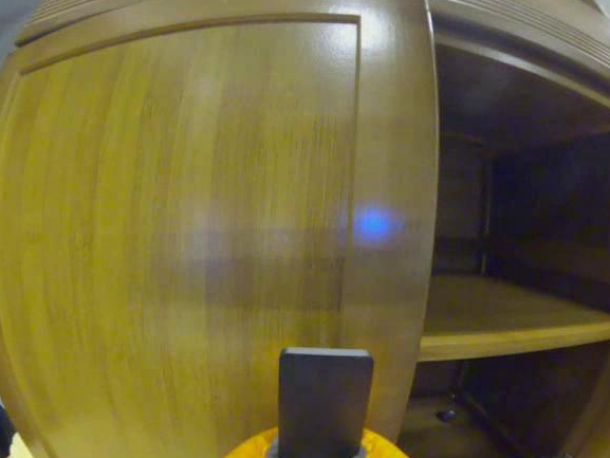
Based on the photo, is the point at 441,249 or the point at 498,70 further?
the point at 441,249

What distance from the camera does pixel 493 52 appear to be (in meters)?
0.183

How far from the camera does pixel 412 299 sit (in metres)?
0.148

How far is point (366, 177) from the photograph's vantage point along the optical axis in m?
0.151

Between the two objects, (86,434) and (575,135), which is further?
(575,135)

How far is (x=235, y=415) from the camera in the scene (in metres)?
0.155

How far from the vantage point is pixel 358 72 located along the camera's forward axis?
150mm

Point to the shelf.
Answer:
(512, 316)

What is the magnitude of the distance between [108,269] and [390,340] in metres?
0.147

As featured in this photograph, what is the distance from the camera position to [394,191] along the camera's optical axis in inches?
5.88

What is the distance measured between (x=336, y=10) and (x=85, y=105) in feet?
0.488

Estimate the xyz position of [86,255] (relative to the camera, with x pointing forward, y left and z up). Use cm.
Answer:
(15.0, 11.5, -1.2)

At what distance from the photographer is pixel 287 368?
0.359ft

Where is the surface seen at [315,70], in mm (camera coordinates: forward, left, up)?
(153, -5, 91)

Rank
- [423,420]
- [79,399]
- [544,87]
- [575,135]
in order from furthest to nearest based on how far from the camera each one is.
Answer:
[423,420]
[575,135]
[544,87]
[79,399]

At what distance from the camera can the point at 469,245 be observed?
535mm
